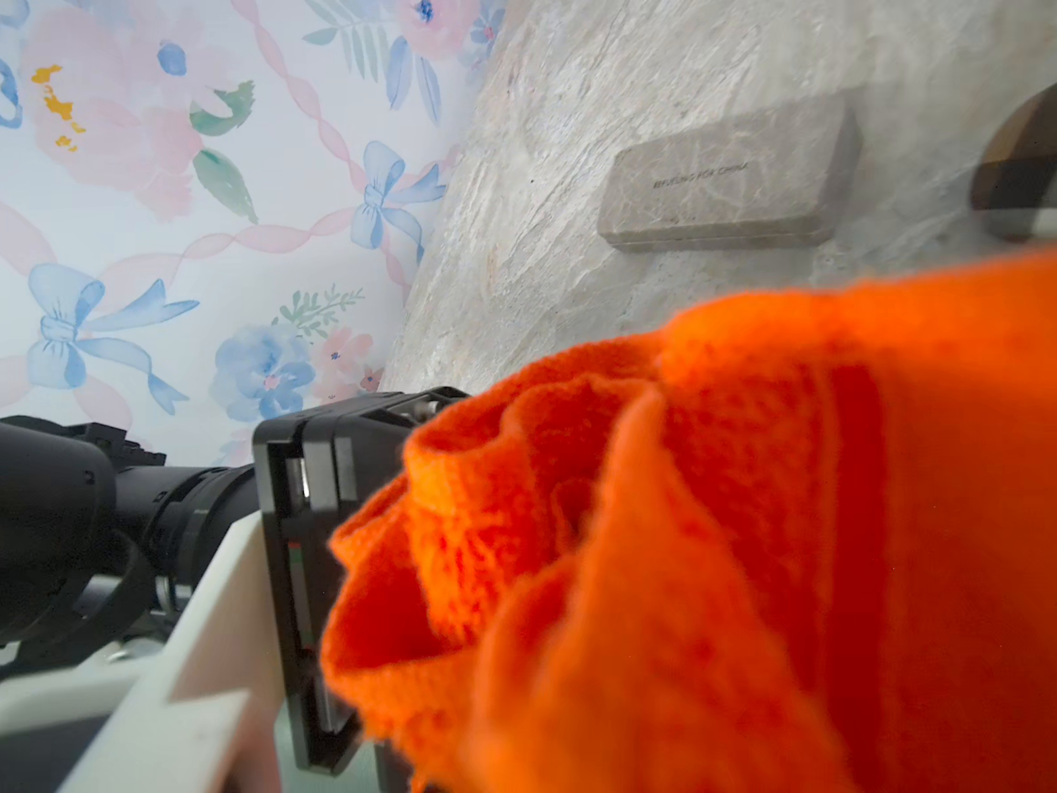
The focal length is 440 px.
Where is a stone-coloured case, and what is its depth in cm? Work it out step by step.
Location: (728, 180)
Edge pixels: (601, 203), (855, 164)
Apparent size = sqrt((855 - 601)^2 + (203 - 164)^2) = 257 px
Physical size ≈ 16.4 cm
Distance = focal length * physical size / apparent size = 440 * 16.4 / 257 = 28.1 cm
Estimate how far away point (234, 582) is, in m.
0.104
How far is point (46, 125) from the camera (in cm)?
46.7
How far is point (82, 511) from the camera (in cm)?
13.4
